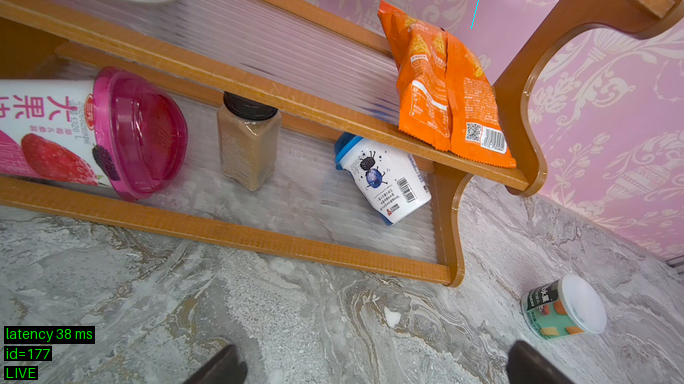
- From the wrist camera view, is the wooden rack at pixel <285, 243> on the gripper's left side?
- Yes.
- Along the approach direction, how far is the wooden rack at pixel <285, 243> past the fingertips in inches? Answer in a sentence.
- The fingertips would come level with the wooden rack at pixel <285, 243> after a forward move of 6.6in.
